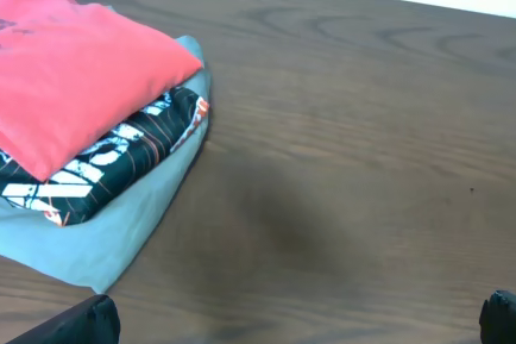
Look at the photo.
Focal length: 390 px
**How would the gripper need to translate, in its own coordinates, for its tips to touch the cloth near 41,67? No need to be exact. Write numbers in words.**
left: twenty-two centimetres; up: one centimetre; forward: twenty-seven centimetres

